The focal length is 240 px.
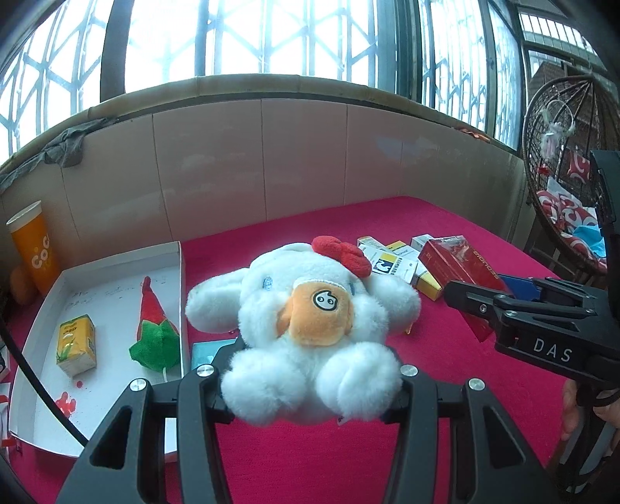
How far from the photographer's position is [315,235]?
0.43m

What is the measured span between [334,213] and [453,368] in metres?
0.40

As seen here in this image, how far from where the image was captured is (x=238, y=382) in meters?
0.07

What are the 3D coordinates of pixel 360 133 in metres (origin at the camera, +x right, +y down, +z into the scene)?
(0.124, -0.299, 0.485)

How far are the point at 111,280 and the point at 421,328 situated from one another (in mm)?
460

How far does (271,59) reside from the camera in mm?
478

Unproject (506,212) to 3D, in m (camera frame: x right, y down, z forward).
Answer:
(1.571, -0.400, 1.363)

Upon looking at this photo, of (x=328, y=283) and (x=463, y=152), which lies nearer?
(x=328, y=283)

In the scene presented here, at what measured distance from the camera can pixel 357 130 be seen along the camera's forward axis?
1.569ft

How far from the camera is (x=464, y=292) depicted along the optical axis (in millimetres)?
130

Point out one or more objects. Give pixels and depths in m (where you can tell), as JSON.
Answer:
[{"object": "orange paper cup", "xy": [33, 244]}, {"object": "red worktop", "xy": [362, 462], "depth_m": 0.133}, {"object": "white plush toy", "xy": [305, 330], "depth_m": 0.077}, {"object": "small yellow juice carton", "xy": [76, 344]}, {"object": "white tray", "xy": [179, 279]}]

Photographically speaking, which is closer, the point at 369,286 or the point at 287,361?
the point at 287,361

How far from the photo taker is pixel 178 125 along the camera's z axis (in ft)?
1.01

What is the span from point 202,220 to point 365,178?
389 mm

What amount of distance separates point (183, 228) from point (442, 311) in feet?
1.47

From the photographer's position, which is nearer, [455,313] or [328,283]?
[328,283]

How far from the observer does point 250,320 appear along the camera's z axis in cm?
8.4

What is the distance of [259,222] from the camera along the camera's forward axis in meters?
0.48
